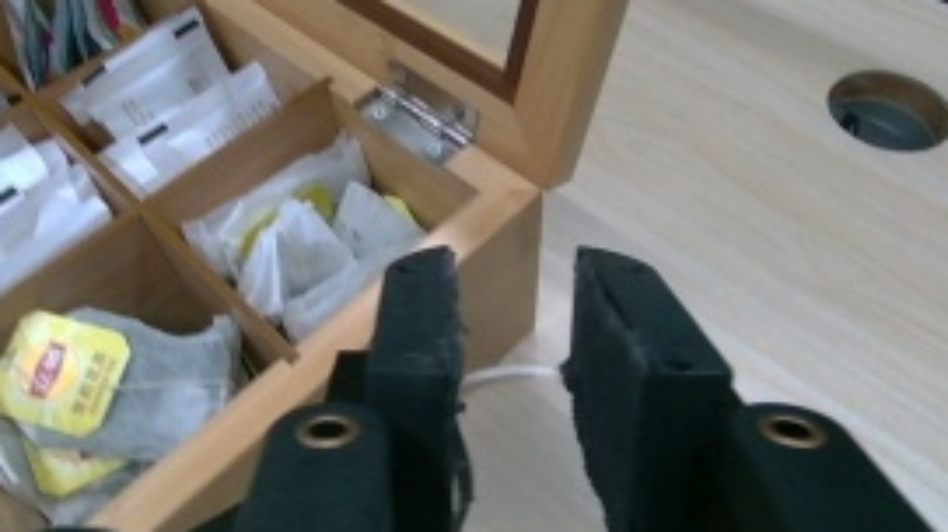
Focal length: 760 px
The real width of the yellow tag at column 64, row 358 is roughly 1.2 inches.
